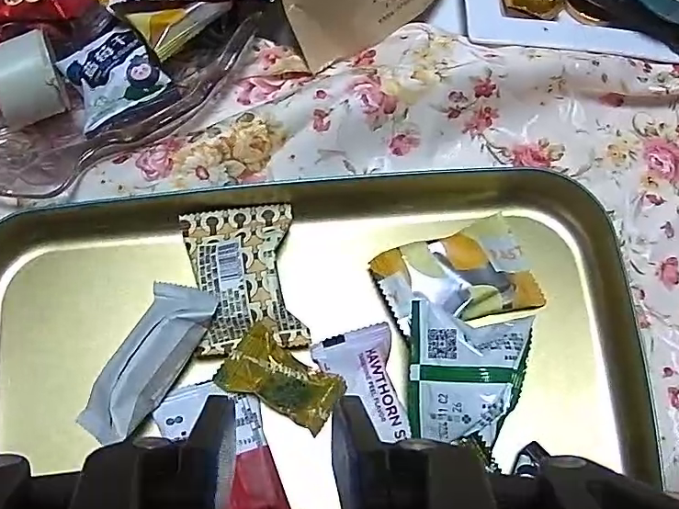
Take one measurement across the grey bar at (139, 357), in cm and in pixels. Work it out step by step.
Real span ≈ 2.9 cm
Endpoints: (119, 345), (176, 380)
Span in pixels = √((176 - 119)² + (380 - 345)²) = 67 px
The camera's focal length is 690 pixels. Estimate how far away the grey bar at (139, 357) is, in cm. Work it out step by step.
Distance = focal length × real span / span in pixels = 690 × 2.9 / 67 = 29.9 cm
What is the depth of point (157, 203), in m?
0.313
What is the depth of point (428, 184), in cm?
31.3
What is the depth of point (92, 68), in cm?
33.9
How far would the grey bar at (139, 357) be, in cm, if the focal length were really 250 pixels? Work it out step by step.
Distance = focal length × real span / span in pixels = 250 × 2.9 / 67 = 10.8 cm
